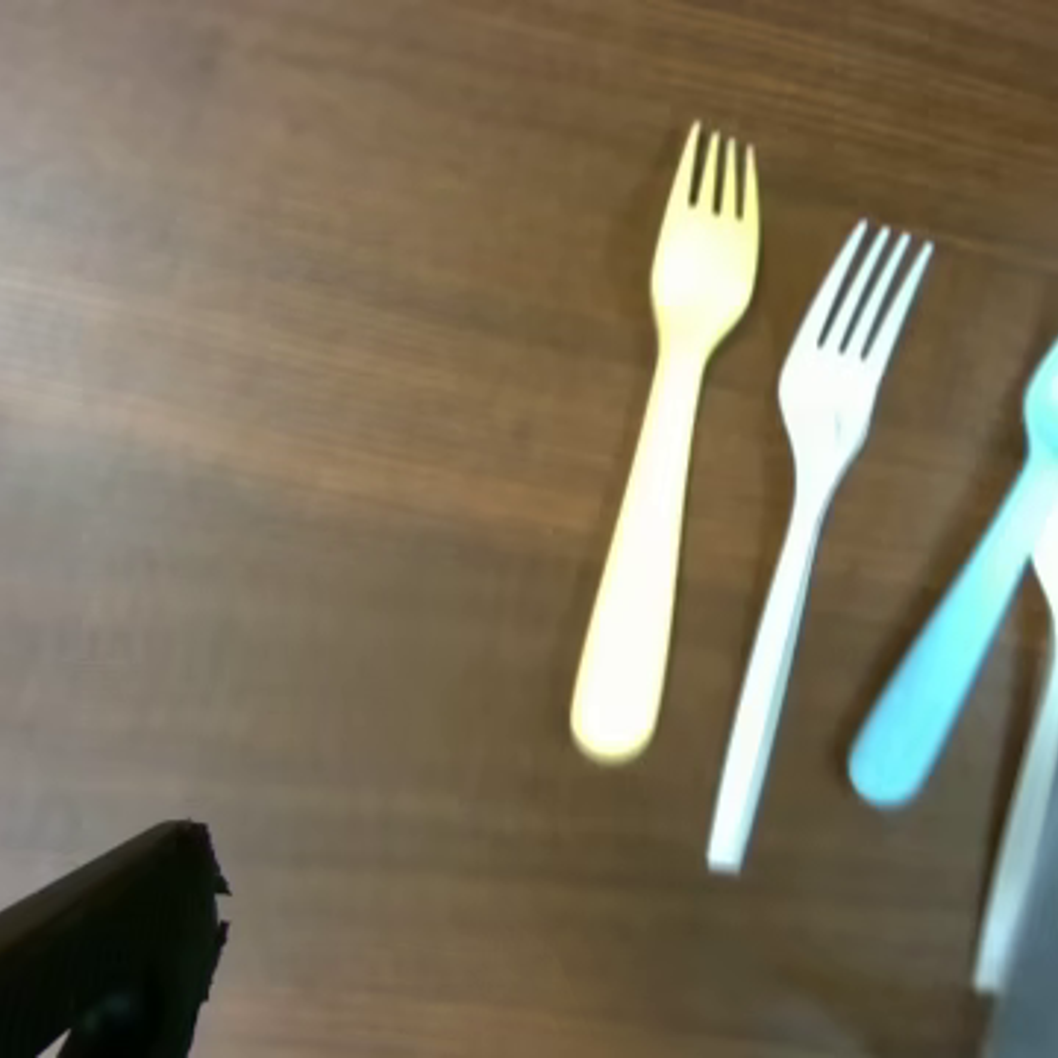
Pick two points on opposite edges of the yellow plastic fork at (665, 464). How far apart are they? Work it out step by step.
True span ≈ 16.2 cm
Edge pixels: (606, 763), (730, 140)
Span in the image = √((730 - 606)² + (763 - 140)²) = 635 px
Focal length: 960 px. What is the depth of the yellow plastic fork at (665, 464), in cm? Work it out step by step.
Depth = focal length × true span / span in the image = 960 × 16.2 / 635 = 24.5 cm
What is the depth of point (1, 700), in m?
0.214
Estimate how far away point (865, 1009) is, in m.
0.264
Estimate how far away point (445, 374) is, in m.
0.233
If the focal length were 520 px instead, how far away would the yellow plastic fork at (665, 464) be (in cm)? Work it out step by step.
Depth = focal length × true span / span in the image = 520 × 16.2 / 635 = 13.3 cm
